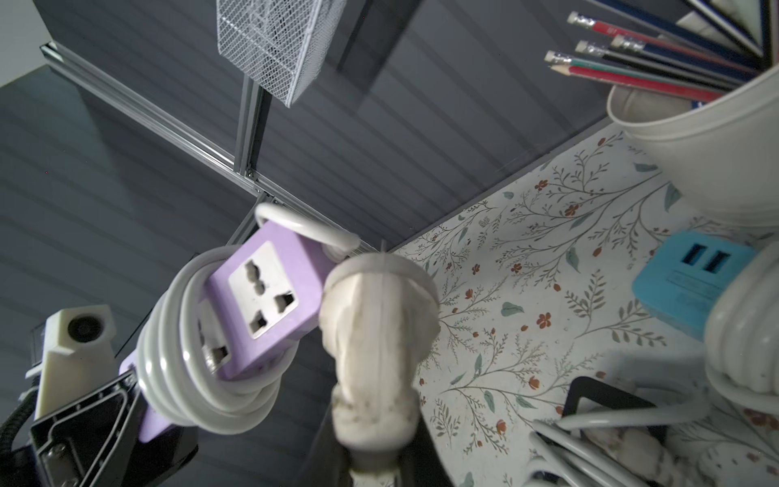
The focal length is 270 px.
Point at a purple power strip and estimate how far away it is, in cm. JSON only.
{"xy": [306, 264], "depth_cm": 12.0}
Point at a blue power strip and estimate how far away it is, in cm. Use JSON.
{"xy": [680, 285], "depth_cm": 15.8}
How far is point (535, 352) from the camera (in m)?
0.280
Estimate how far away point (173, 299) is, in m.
0.130
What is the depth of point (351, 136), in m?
0.552
